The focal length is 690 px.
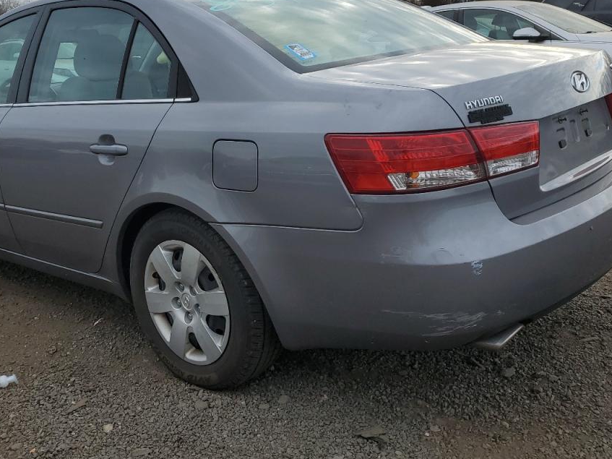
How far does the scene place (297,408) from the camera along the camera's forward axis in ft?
8.80

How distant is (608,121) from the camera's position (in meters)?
2.78

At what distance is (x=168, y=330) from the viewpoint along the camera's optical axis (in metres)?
2.85

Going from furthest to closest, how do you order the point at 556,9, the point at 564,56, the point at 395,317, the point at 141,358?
the point at 556,9 → the point at 141,358 → the point at 564,56 → the point at 395,317

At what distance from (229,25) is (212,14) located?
0.14 metres

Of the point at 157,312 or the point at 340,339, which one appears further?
the point at 157,312

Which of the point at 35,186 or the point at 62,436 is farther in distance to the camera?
the point at 35,186

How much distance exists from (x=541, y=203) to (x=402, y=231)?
0.53 metres

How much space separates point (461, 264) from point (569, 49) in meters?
1.19

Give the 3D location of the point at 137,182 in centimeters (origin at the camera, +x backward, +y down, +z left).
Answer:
(-269, -19, 67)

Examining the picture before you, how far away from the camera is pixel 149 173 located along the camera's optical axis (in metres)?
2.64

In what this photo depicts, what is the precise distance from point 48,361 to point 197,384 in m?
0.81

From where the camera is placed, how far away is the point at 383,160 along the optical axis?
209cm

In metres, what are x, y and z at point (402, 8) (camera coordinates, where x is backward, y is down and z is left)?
(-3.54, -1.13, -0.49)

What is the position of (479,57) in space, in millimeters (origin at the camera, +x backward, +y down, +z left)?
(-2561, -631, -632)

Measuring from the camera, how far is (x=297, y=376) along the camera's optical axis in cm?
290

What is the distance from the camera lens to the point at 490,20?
891 centimetres

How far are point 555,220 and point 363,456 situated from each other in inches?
39.5

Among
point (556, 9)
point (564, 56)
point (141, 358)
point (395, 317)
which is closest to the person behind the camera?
point (395, 317)

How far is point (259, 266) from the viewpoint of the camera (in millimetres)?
2384

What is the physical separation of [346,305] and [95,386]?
1.26m

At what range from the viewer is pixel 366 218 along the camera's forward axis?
84.1 inches

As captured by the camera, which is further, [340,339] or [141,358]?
[141,358]
